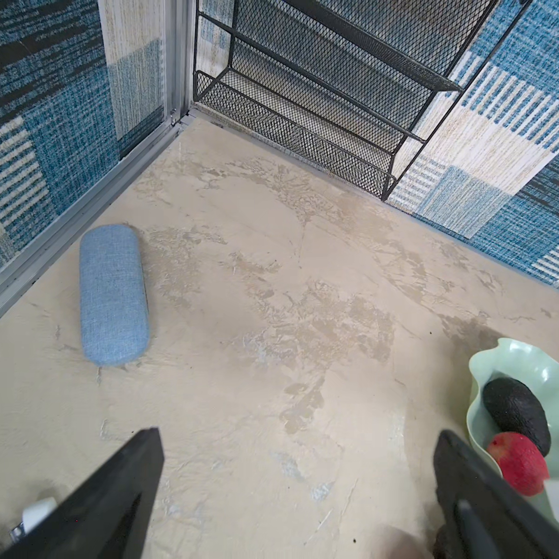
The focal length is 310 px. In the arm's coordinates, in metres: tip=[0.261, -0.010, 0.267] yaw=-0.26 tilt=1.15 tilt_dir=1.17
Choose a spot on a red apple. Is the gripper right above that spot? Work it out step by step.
Red apple: at (519, 459)
Spot straight below the gripper: (205, 506)
Gap right in the image: about 0.325 m
Gap up in the image: about 0.038 m
Image right, in the arm's axes = (cos(yaw), sin(yaw)) = (cos(-0.26), sin(-0.26)) = (0.966, -0.257)
Image up, in the arm's axes = (-sin(yaw), cos(yaw)) = (0.257, 0.966)
Move = gap right * image right + gap up * image up = 0.325 * (0.966, -0.257) + 0.038 * (0.257, 0.966) = (0.324, -0.047) m
Target = tip + move = (0.261, -0.010) + (0.324, -0.047) = (0.585, -0.057) m
Length of the move = sqrt(0.324^2 + (-0.047)^2) = 0.327 m
Lined up (within 0.02 m)? 0.327 >= 0.02, so no
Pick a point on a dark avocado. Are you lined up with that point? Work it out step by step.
Dark avocado: at (513, 406)
Spot straight below the gripper: (205, 506)
Gap right in the image: about 0.351 m
Gap up in the image: about 0.093 m
Image right, in the arm's axes = (cos(yaw), sin(yaw)) = (cos(-0.26), sin(-0.26)) = (0.966, -0.257)
Image up, in the arm's axes = (-sin(yaw), cos(yaw)) = (0.257, 0.966)
Move = gap right * image right + gap up * image up = 0.351 * (0.966, -0.257) + 0.093 * (0.257, 0.966) = (0.363, 0.000) m
Target = tip + move = (0.261, -0.010) + (0.363, 0.000) = (0.624, -0.010) m
Length of the move = sqrt(0.363^2 + 0.000^2) = 0.363 m
Lined up (within 0.02 m)? 0.363 >= 0.02, so no
